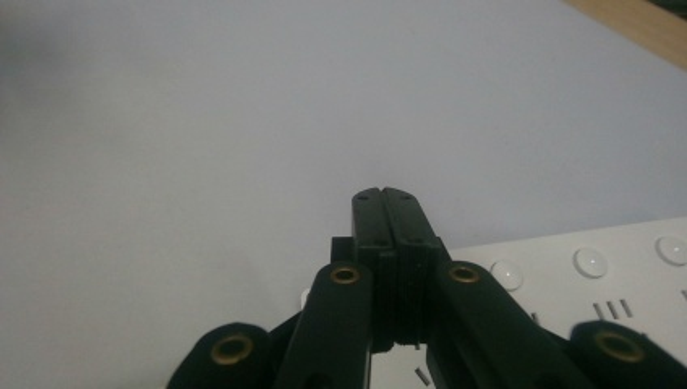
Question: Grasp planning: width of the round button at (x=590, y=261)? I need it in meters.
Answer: 0.016 m

